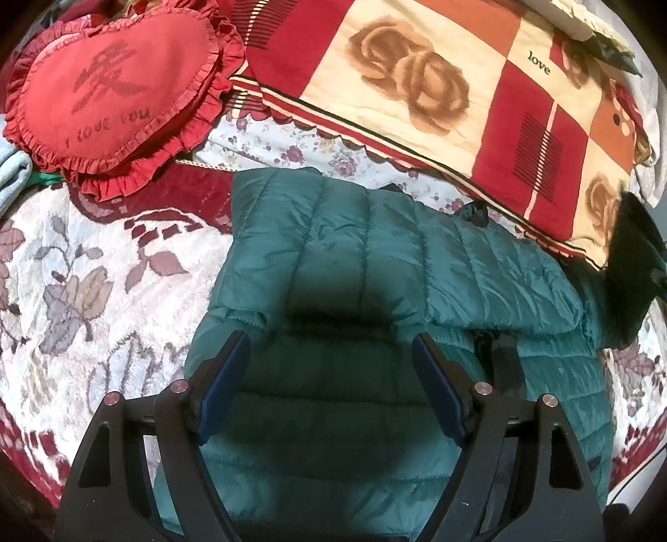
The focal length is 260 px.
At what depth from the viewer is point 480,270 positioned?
0.197 metres

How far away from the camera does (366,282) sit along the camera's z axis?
6.71 inches

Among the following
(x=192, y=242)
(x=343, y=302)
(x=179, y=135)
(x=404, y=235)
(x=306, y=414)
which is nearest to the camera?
(x=306, y=414)

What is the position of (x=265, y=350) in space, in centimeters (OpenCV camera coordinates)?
(-3.9, 4.6, 14.6)

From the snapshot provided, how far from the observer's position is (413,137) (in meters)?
0.313

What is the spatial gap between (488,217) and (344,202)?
0.256 metres

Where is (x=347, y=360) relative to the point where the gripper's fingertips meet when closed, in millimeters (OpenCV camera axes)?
(11, 19, 20)

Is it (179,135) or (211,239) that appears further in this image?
(179,135)

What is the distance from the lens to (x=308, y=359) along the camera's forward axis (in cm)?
14.7

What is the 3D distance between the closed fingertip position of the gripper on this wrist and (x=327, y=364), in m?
0.026

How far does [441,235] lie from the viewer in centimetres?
21.7

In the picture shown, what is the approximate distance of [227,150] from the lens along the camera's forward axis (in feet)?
1.090

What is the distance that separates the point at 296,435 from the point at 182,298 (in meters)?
0.148

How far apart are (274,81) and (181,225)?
0.767 ft

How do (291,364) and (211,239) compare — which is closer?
(291,364)

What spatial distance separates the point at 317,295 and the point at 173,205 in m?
0.258

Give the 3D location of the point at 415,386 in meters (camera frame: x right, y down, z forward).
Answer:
(0.054, 0.071, 0.144)

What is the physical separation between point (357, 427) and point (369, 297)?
0.268 ft

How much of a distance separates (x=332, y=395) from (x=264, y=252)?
106 mm

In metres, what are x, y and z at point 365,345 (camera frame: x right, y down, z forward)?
(0.023, 0.046, 0.160)

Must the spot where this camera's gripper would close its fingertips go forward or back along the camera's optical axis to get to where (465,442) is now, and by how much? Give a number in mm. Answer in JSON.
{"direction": "back", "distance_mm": 74}

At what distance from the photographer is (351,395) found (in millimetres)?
137

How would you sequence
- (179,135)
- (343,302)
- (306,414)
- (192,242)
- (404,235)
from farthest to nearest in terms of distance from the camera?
(179,135) > (192,242) > (404,235) > (343,302) > (306,414)

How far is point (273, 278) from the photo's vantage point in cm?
17.1

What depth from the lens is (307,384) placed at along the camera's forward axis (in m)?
0.138

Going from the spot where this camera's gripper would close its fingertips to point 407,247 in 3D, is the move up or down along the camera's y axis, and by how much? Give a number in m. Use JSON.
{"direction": "up", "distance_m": 0.055}
